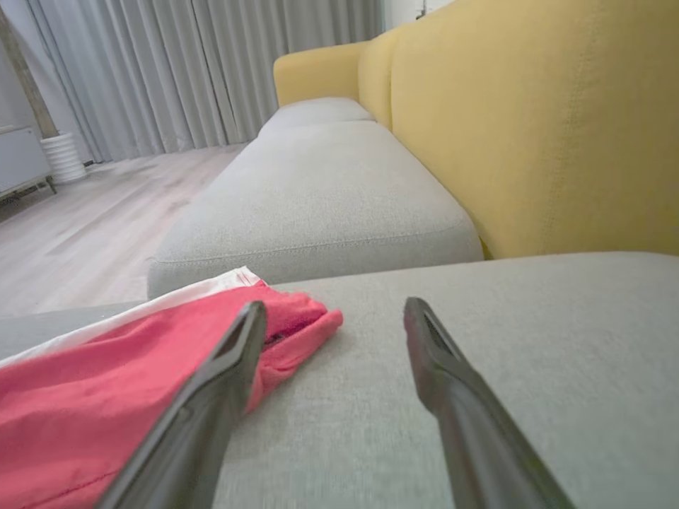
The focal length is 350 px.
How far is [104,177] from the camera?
280.7 cm

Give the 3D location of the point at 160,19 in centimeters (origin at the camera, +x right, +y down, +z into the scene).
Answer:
(-150.7, -197.7, 298.9)

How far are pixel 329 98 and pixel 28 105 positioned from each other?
7.952 feet

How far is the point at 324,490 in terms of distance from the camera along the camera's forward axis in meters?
0.165

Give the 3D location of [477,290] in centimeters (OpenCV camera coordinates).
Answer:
(12.7, 3.3, 32.4)

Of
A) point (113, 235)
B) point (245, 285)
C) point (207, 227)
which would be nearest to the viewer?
point (245, 285)

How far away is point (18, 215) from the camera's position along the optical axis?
6.932 ft

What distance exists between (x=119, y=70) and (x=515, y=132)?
3.713m

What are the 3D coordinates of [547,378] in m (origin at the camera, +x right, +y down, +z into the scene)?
(0.133, 0.079, 0.217)

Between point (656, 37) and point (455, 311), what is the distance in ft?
1.209

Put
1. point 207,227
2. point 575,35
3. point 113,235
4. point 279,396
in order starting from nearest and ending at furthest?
point 279,396, point 575,35, point 207,227, point 113,235

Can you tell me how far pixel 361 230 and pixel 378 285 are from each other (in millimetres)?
207

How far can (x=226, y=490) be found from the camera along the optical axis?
16.8cm

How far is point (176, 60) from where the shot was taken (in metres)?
3.131

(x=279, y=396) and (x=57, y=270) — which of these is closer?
(x=279, y=396)

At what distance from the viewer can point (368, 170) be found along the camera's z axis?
75.0 centimetres

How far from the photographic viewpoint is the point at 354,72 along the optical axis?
2.472 m

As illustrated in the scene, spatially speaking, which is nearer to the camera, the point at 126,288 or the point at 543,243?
the point at 543,243

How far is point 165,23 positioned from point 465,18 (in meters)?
3.250

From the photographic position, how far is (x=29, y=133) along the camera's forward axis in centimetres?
231.1

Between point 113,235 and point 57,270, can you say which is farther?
point 113,235

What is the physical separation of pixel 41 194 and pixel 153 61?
148.4cm

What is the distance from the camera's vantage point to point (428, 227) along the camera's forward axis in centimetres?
54.7
